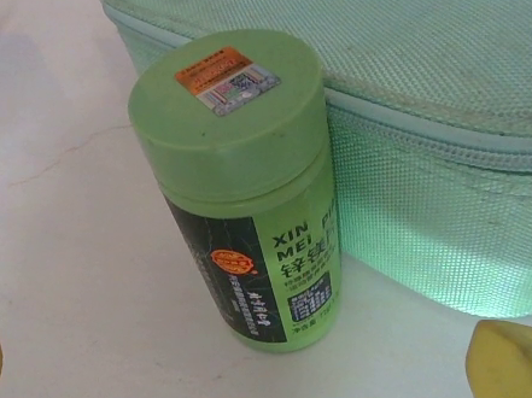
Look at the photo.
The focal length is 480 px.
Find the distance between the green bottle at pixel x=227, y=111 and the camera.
Estimated at 110 millimetres.

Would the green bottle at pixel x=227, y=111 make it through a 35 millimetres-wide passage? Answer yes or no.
no

